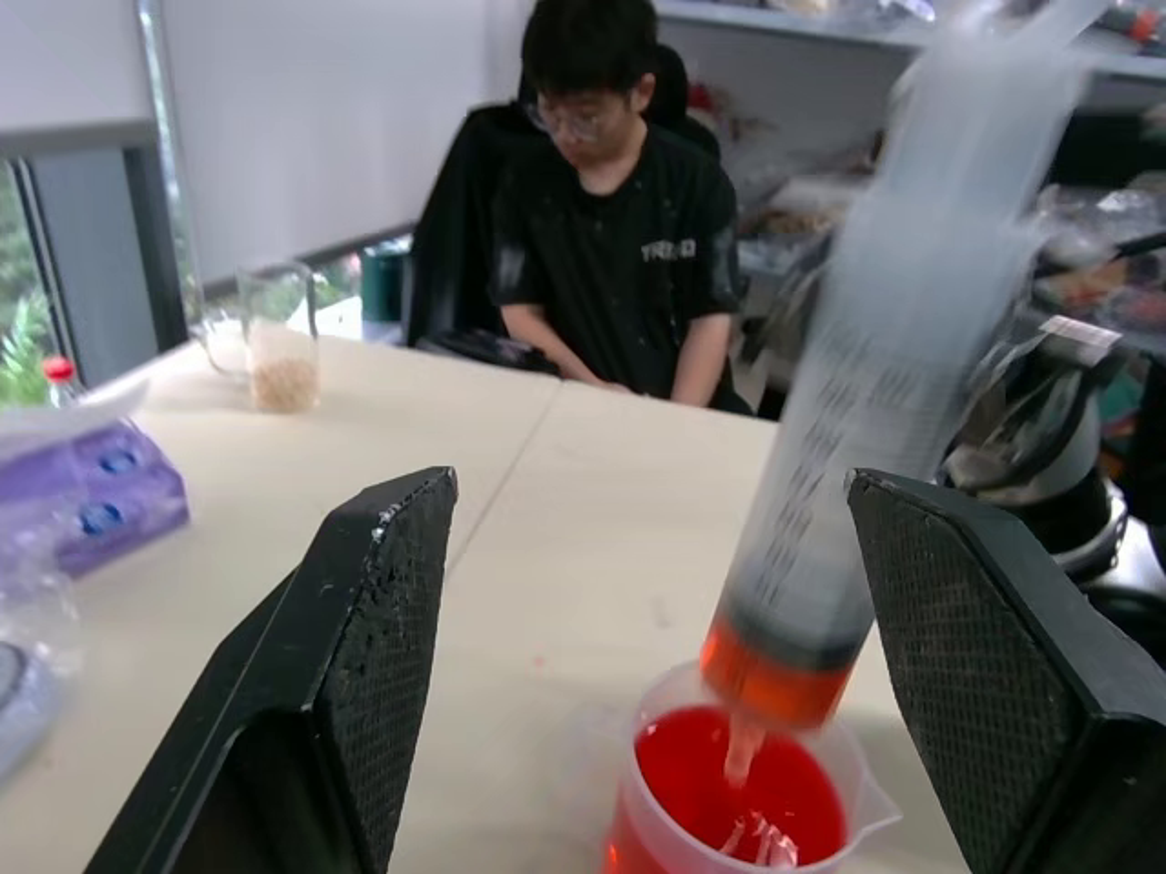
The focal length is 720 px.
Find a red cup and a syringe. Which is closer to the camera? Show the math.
Red cup: at (740, 822), depth ~ 27.3 cm
Syringe: at (875, 401), depth ~ 18.3 cm
Compare the depths: 18.3 < 27.3
Answer: syringe
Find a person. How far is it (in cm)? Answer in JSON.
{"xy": [620, 219], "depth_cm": 110.5}
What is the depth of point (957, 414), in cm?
18.5
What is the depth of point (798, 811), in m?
0.27
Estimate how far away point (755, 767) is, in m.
0.28
